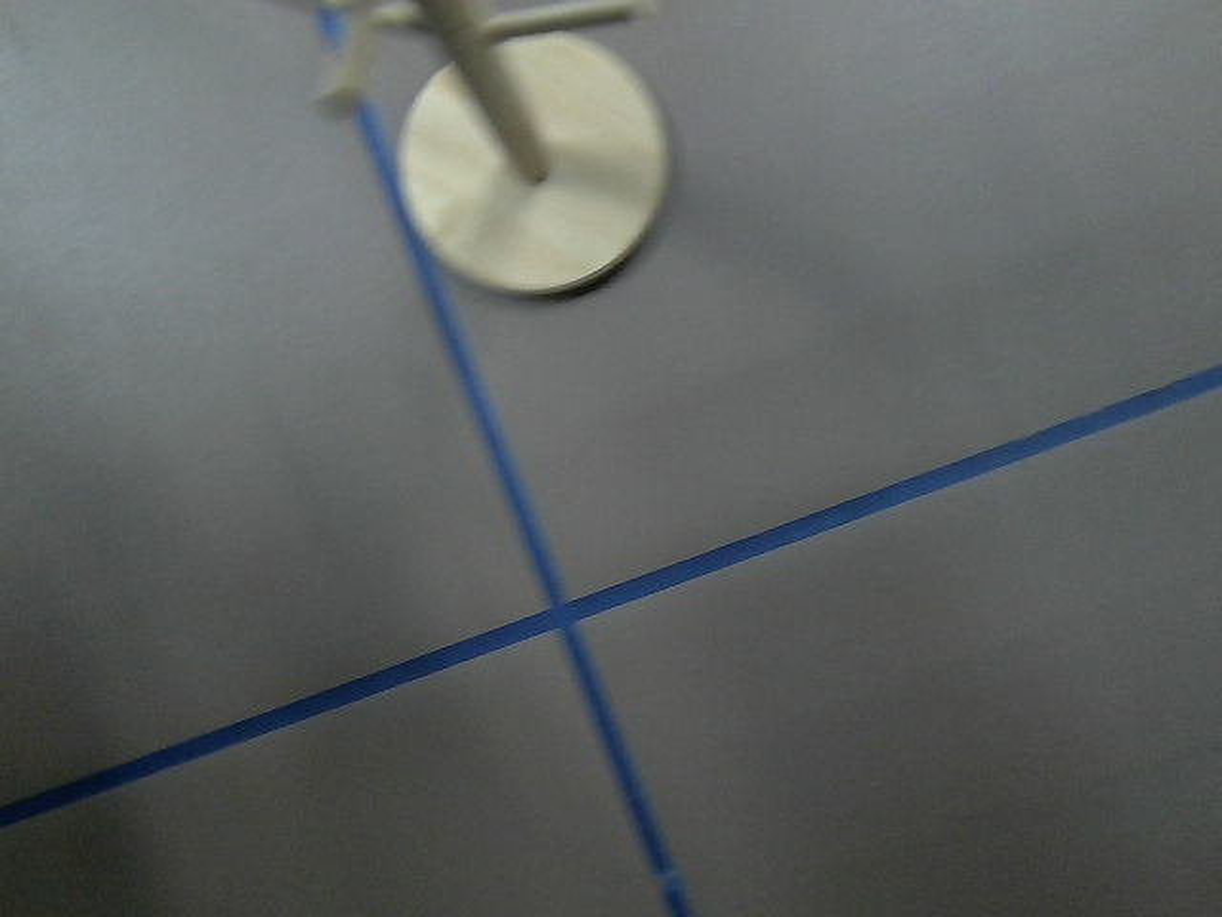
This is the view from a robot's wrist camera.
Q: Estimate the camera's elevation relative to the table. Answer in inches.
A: 16.6 inches
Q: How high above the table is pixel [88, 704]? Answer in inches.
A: 0.0 inches
